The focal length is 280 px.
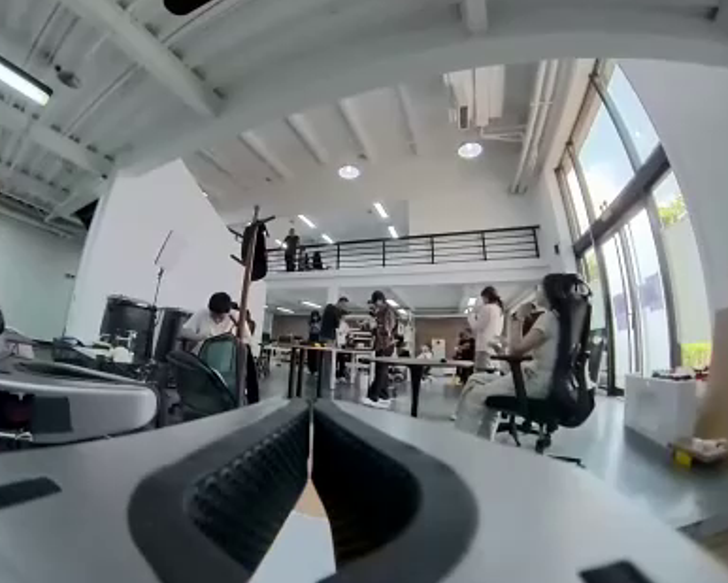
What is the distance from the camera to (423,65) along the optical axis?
54.32 inches

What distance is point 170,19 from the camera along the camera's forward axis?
1.032m

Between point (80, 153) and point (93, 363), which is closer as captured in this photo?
point (93, 363)

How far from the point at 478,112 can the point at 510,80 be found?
0.832 m

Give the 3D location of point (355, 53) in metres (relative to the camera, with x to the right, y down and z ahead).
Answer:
(0.004, -1.450, 1.412)

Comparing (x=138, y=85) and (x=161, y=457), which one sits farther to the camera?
(x=138, y=85)

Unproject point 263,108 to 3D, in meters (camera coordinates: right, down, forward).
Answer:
(-0.667, -1.274, 1.646)

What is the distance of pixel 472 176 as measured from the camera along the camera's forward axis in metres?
6.258

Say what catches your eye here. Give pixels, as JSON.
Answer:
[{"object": "book", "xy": [293, 555]}]

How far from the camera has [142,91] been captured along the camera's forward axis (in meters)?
1.516

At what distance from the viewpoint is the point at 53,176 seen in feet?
7.513

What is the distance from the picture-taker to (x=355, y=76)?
145.2 centimetres

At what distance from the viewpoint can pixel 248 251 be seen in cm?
122.6

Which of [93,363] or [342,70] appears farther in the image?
[342,70]

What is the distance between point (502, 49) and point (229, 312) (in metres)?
2.683

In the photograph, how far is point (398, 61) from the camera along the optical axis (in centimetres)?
134.9

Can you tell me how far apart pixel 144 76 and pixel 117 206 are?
1610 millimetres

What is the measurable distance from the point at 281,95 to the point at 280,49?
322 mm
